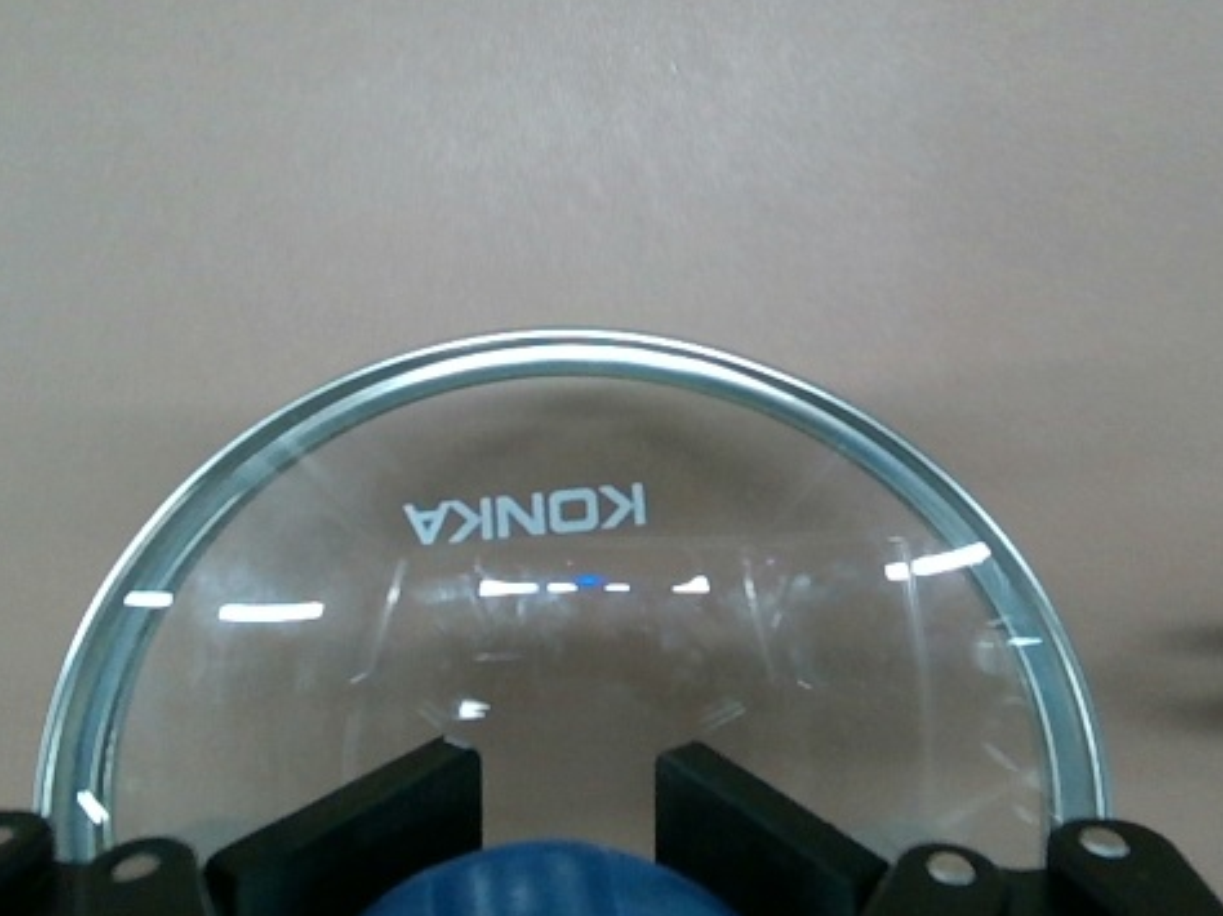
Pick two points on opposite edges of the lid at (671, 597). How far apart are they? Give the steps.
Real size ~ 16.3 cm
Endpoints: (100, 594), (1044, 599)
Size in pixels = sqrt((1044 - 100)**2 + (599 - 594)**2) = 944 px
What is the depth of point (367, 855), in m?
0.12
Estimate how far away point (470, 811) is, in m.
0.14
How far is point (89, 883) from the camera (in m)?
0.10
